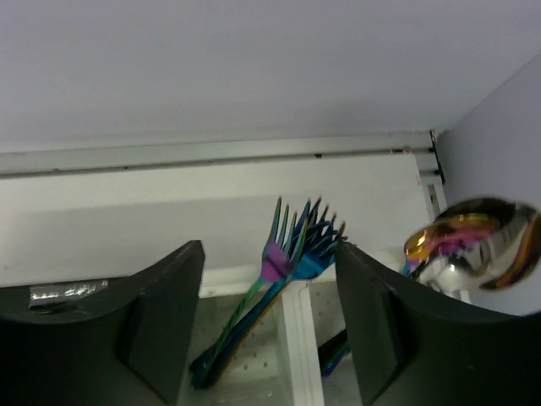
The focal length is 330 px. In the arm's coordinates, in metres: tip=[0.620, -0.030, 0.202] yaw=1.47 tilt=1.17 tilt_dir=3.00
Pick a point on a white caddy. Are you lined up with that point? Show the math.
White caddy: at (297, 347)
Spot straight below the gripper: (261, 261)
Gap right in the image ≈ 0.023 m
Gap up in the image ≈ -0.047 m
Image right, in the arm's axes = (cos(yaw), sin(yaw)) = (cos(1.47), sin(1.47)) = (0.101, 0.995)
Image up, in the arm's axes = (-sin(yaw), cos(yaw)) = (-0.995, 0.101)
Move = gap right × image right + gap up × image up = 0.023 × (0.101, 0.995) + (-0.047) × (-0.995, 0.101) = (0.049, 0.018) m
New position = tip + move = (0.620, -0.030) + (0.049, 0.018) = (0.669, -0.012) m
Distance to move = √(0.049² + 0.018²) = 0.052 m
Lined up (within 0.02 m)? 0.052 ≥ 0.02, so no
